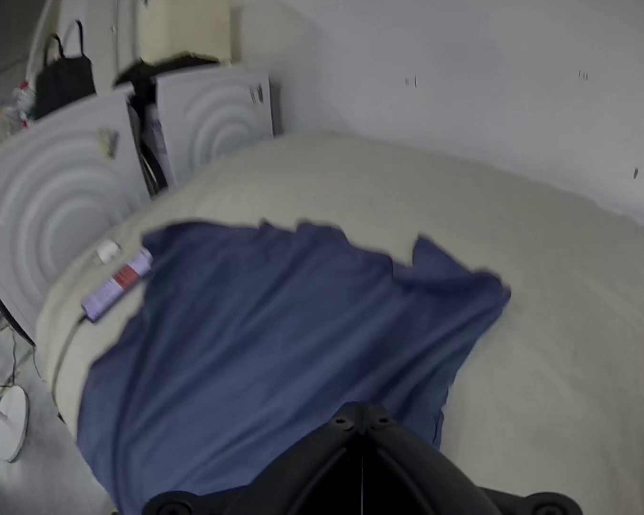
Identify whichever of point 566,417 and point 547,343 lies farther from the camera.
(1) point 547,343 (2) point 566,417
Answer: 1
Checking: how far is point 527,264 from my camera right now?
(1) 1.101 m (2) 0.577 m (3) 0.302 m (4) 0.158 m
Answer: 3
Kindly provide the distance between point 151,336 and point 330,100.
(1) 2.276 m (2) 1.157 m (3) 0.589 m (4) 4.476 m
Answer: 2
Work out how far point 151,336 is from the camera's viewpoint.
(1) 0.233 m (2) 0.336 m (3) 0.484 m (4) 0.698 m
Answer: 1
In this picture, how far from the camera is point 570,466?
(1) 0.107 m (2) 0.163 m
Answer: 1
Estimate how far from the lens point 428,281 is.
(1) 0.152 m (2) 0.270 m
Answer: 2
